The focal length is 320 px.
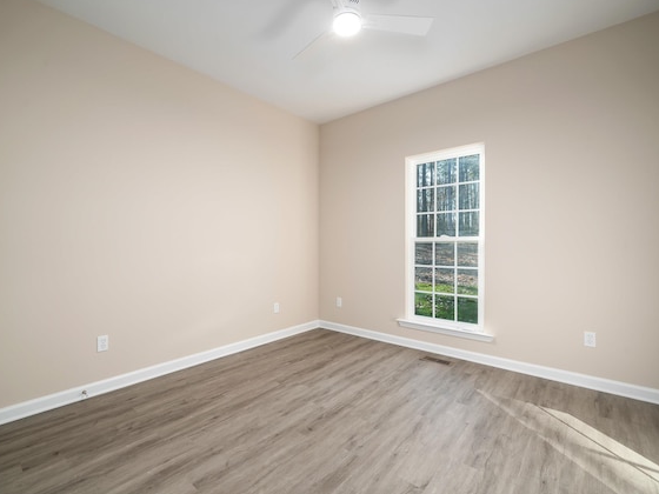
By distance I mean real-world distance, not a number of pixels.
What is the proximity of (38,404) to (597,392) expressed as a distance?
13.9ft

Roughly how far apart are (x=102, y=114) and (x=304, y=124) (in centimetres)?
246

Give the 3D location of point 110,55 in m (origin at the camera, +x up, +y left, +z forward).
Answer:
(1.57, 1.81, 2.56)

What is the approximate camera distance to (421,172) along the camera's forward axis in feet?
12.3

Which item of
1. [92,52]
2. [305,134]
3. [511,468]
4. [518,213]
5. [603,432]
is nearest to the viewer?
[511,468]

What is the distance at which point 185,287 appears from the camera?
307 centimetres

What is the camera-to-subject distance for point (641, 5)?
2.31 meters

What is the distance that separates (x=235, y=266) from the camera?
354 cm

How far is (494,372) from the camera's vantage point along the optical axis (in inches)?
117

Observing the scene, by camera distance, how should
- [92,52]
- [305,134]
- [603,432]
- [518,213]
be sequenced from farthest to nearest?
[305,134], [518,213], [92,52], [603,432]

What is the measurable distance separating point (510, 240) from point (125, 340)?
3585mm

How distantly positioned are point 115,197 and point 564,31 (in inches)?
154

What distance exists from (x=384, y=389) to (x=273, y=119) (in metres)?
3.28

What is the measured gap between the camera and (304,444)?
1911mm

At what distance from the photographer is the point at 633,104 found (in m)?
2.48

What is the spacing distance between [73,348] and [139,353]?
1.63ft

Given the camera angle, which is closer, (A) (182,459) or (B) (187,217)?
(A) (182,459)

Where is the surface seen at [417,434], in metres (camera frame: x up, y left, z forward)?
(-1.18, -0.55, 2.01)

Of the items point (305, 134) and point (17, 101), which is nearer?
point (17, 101)

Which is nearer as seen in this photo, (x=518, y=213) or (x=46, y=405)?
(x=46, y=405)

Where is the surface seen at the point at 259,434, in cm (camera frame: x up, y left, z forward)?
(-119, 45, 200)

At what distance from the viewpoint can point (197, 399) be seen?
245 cm

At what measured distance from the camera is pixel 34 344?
221 cm
